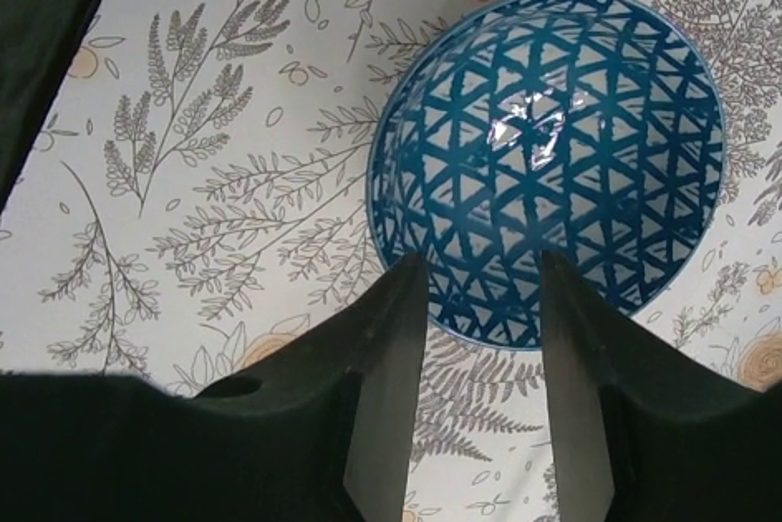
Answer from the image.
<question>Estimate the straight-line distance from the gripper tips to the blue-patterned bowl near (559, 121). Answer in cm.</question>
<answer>roughly 11 centimetres</answer>
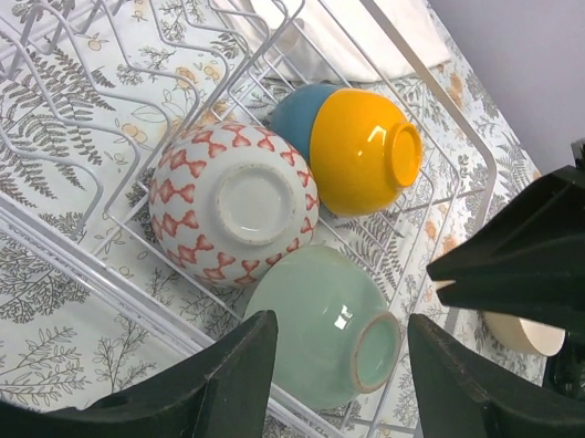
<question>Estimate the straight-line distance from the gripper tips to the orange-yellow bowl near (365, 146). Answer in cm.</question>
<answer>roughly 22 centimetres</answer>
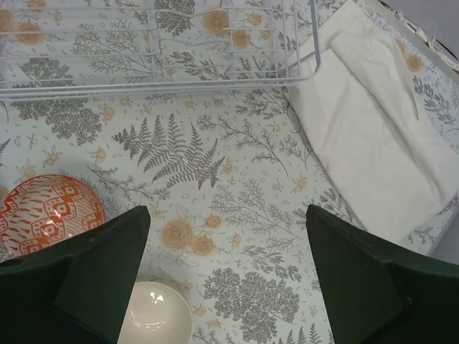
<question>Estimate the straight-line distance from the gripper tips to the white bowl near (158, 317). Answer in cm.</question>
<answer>roughly 33 centimetres</answer>
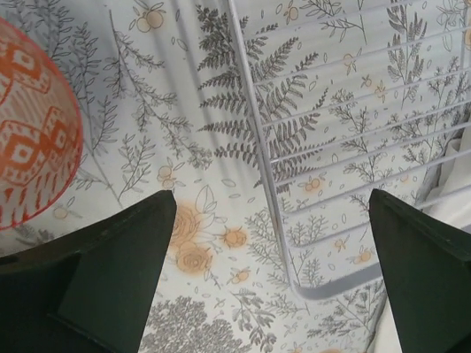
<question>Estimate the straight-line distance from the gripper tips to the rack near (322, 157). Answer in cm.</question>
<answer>roughly 15 centimetres</answer>
